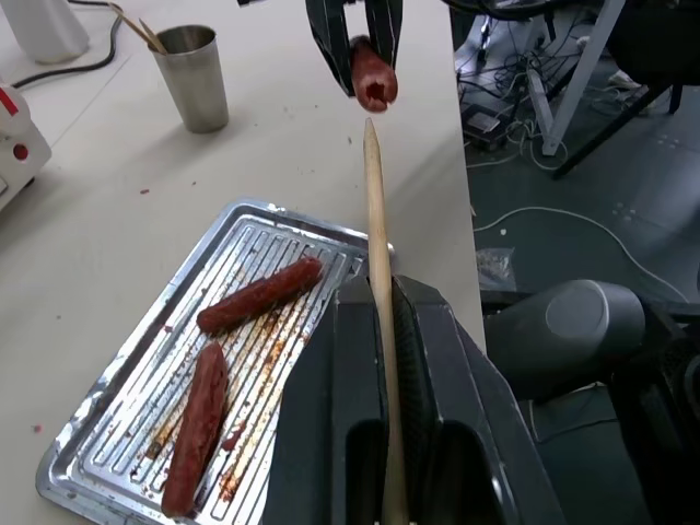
(1) what depth is the cup at (189, 76) at
Give it in metres.
Solution: about 0.388 meters
(2) Camera distance of pixel (27, 199) (metres)?
Solution: about 0.384 meters
(3) Tell me which of pixel (671, 440) and pixel (428, 162) is more distant from the lens.
Solution: pixel (428, 162)
